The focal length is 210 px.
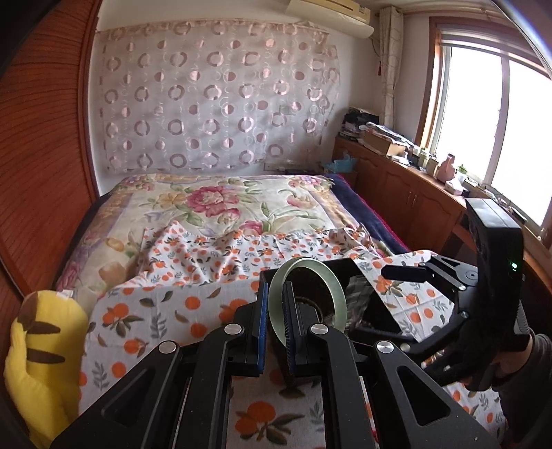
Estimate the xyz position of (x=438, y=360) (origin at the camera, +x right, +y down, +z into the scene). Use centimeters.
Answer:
(10.9, 8.4, 9.2)

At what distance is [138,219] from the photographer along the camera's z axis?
771 mm

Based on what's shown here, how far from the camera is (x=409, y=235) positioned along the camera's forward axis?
134.4 centimetres

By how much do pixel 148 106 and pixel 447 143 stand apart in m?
2.655

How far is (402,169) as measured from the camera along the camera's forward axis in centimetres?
133.4

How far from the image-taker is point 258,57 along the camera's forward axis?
4.475ft

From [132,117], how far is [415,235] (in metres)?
2.483

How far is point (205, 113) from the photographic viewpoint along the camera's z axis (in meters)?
1.553

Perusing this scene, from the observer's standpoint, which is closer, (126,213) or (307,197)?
(126,213)

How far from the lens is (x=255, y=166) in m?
2.012

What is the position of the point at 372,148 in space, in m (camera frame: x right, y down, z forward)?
(0.851, -0.758, 1.617)

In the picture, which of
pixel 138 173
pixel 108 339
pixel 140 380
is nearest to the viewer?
pixel 140 380

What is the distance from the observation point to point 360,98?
1809mm

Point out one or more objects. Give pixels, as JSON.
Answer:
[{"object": "yellow plush toy", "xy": [41, 359]}, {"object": "pale green bangle", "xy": [307, 294]}]

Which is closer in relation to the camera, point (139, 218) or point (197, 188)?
point (139, 218)

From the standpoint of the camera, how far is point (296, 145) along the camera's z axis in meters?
1.963

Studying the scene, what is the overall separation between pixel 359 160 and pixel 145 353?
202.5 cm

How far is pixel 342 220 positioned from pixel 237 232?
53.9 cm
